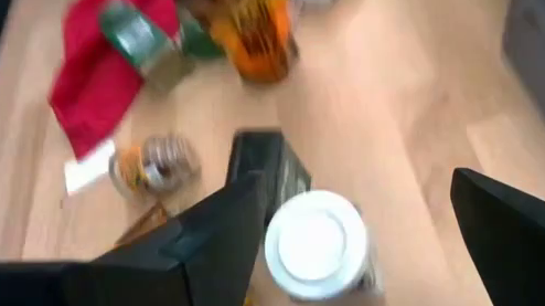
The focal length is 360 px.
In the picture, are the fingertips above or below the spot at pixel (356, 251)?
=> above
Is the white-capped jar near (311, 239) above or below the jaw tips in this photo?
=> below
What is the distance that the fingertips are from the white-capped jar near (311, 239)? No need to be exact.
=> 5cm
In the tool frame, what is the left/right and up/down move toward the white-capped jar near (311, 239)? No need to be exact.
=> left by 2cm, down by 4cm
